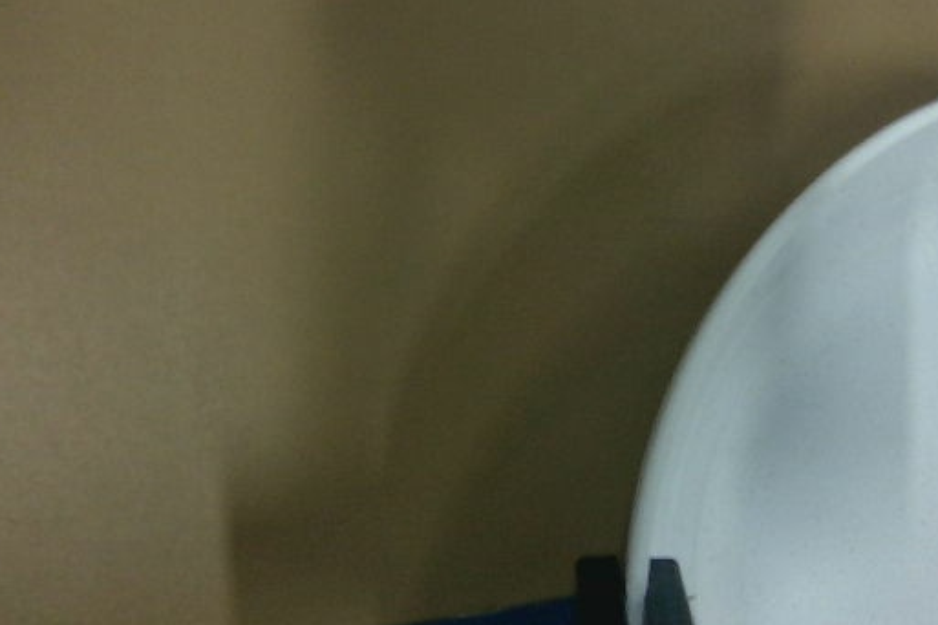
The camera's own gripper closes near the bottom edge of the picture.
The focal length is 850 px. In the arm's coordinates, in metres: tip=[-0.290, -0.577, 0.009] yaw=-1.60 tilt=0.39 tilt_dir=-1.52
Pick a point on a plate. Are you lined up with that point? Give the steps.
Plate: pixel (891, 477)
Spot straight below the gripper: (596, 583)
Gap right in the image ≈ 0.075 m
Gap up in the image ≈ 0.012 m
Image right, in the arm's axes = (cos(yaw), sin(yaw)) = (cos(-1.60), sin(-1.60)) = (-0.029, -1.000)
Image up, in the arm's axes = (-sin(yaw), cos(yaw)) = (1.000, -0.029)
Move = gap right * image right + gap up * image up = 0.075 * (-0.029, -1.000) + 0.012 * (1.000, -0.029) = (0.010, -0.075) m
New position = tip + move = (-0.290, -0.577) + (0.010, -0.075) = (-0.280, -0.652) m
Distance to move = sqrt(0.010^2 + (-0.075)^2) = 0.076 m
Lined up (within 0.02 m)? 0.076 >= 0.02, so no
